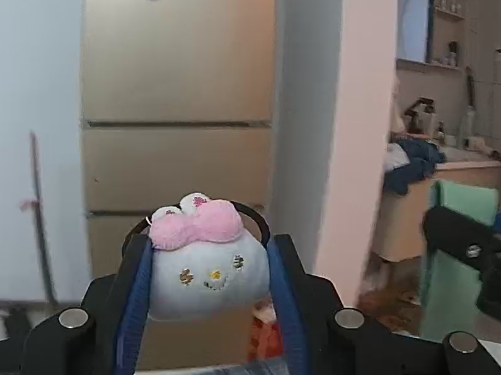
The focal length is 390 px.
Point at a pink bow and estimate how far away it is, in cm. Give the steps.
Location: (216, 221)
Edge pixels: (149, 231), (240, 218)
Apparent span = √((240 - 149)² + (231 - 218)²) = 92 px
Actual span ≈ 2.8 cm
Depth = focal length · actual span / apparent span = 390 · 2.8 / 92 = 11.9 cm
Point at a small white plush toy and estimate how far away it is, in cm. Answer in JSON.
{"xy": [209, 266], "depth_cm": 10.6}
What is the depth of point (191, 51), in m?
0.995
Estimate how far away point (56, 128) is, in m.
1.437
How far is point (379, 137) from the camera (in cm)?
127.7
